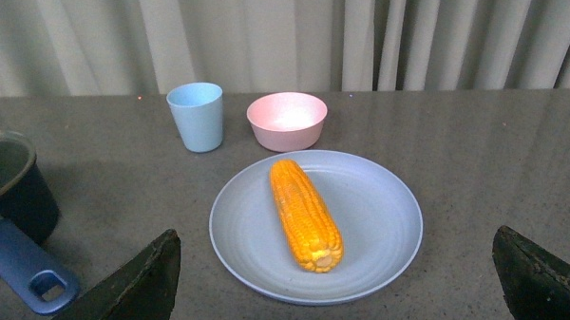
Operator: What is the separation between the fingertips and the corn at (313, 235) (m)?
Robot: ~0.256 metres.
